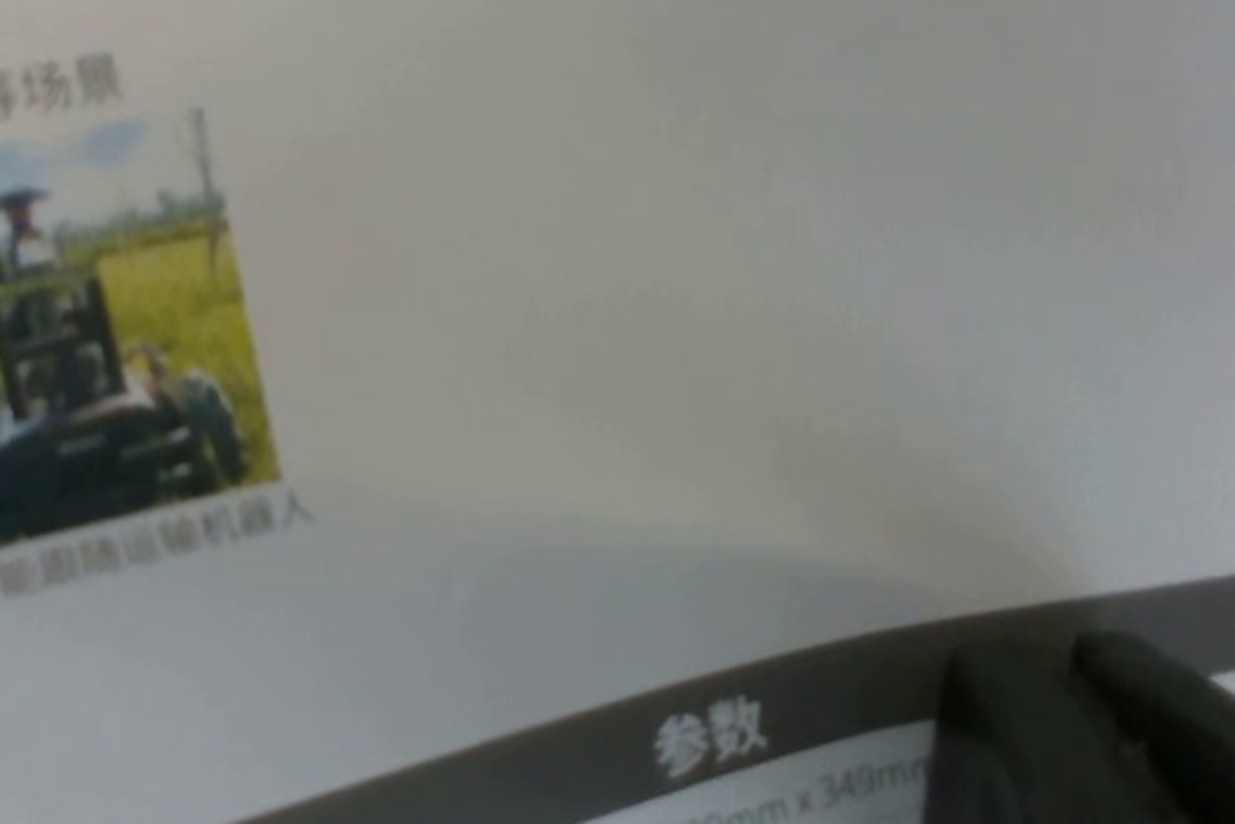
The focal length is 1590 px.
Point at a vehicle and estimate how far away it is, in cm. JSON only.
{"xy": [82, 435], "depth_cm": 12.1}
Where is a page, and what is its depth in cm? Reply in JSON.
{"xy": [375, 290], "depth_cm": 12.5}
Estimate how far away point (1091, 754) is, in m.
0.092
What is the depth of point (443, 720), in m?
0.125
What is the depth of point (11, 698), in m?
0.118
